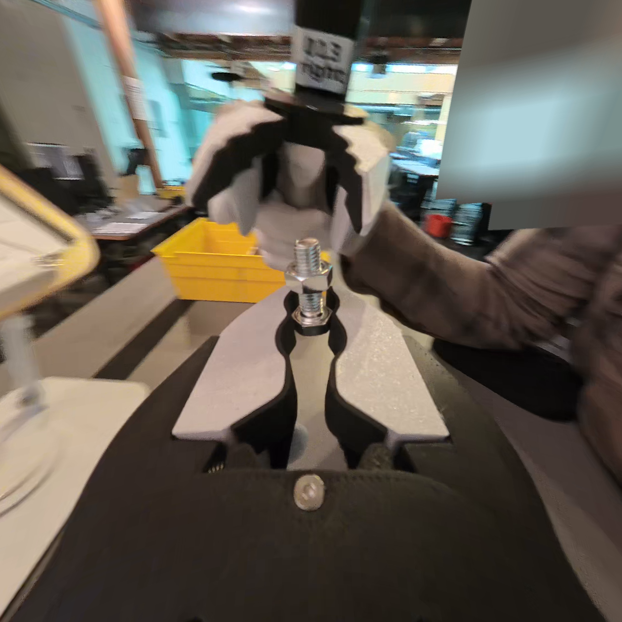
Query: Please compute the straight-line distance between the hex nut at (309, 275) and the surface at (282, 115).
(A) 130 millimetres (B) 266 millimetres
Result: A
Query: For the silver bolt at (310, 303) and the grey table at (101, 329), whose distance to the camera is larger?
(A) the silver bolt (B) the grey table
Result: B
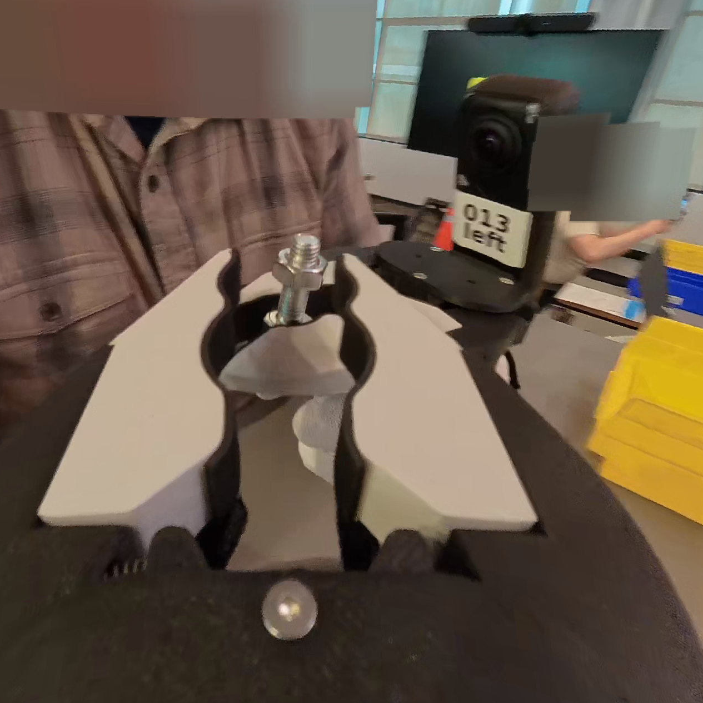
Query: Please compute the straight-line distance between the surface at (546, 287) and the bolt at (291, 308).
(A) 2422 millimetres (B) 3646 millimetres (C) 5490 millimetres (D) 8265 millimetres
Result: A
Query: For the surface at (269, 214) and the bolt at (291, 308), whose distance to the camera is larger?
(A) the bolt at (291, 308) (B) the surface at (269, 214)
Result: B
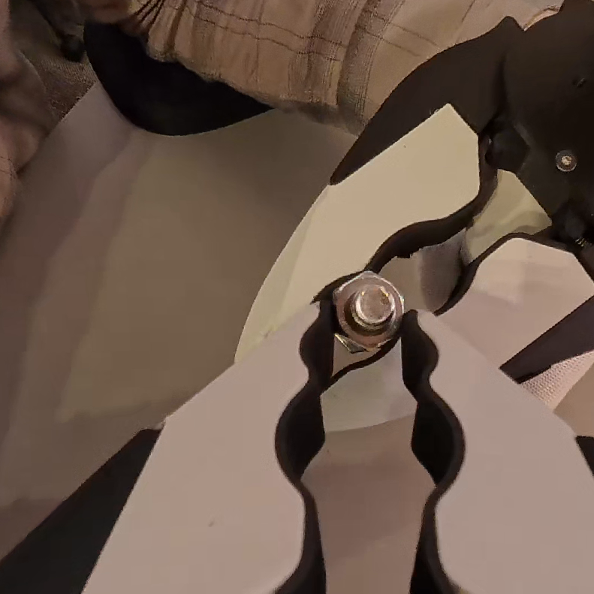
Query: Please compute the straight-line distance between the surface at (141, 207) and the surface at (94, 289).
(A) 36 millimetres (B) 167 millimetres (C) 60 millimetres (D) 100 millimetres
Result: C
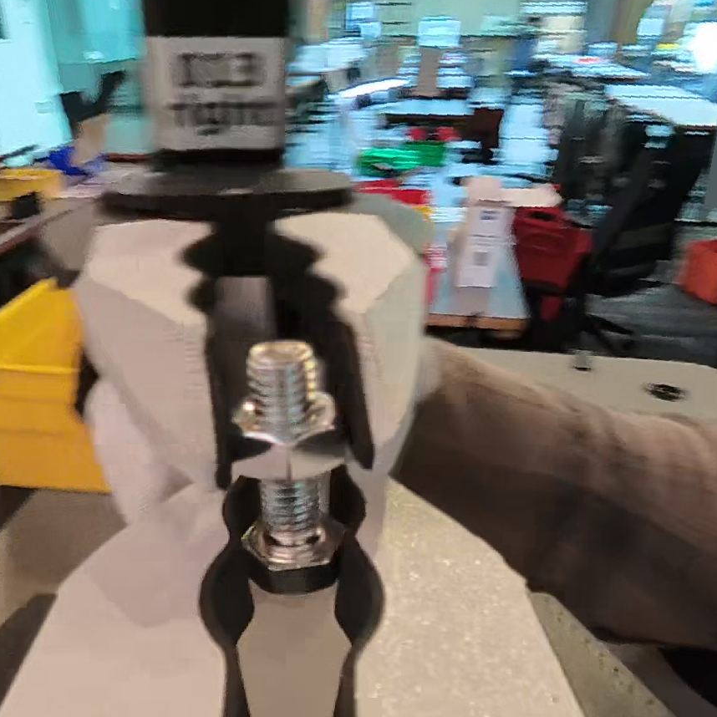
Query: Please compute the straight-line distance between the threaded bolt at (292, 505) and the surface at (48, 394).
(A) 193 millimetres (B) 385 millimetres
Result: B
